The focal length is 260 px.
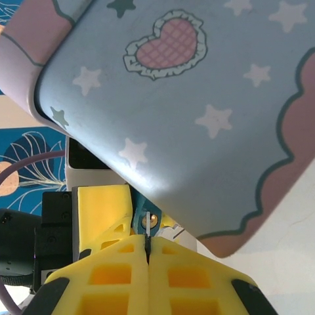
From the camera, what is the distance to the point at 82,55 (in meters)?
0.06

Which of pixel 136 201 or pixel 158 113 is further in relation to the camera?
pixel 136 201

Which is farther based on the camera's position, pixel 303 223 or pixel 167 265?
pixel 303 223

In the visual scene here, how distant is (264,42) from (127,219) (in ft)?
0.30

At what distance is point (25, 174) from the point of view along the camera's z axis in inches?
30.20

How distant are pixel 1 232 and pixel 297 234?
0.27 m

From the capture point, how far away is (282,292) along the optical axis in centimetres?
27.2

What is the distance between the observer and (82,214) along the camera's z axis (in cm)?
12.9

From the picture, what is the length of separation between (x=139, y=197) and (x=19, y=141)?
781 millimetres

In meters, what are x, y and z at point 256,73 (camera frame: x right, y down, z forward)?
(0.020, -0.017, 0.053)

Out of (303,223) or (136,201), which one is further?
(303,223)

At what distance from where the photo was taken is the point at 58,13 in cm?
6.0

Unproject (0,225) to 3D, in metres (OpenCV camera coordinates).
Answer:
(-0.141, 0.061, 0.224)

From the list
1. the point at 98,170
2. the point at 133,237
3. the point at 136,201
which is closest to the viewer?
the point at 133,237

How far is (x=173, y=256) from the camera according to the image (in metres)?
0.07

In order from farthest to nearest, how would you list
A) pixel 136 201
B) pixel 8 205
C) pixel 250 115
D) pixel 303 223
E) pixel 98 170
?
pixel 8 205 > pixel 303 223 > pixel 98 170 > pixel 136 201 > pixel 250 115

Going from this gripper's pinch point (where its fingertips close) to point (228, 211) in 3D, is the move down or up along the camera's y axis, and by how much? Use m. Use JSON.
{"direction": "up", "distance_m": 0.022}

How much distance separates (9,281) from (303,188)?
0.949ft

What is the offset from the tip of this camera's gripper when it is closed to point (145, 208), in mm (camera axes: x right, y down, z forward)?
(-2, -10, 22)

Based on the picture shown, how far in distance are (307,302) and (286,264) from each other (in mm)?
39

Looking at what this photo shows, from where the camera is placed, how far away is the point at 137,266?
0.07 metres

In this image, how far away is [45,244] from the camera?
17.2 centimetres

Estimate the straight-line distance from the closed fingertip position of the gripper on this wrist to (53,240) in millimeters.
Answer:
108

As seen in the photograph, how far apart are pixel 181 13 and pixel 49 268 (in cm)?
17.7

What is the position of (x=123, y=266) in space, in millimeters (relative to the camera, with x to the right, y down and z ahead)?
(-9, 30, 71)

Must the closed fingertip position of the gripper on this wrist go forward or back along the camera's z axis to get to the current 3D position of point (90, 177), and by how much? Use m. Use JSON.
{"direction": "forward", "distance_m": 0.113}

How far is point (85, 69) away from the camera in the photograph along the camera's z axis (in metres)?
0.06
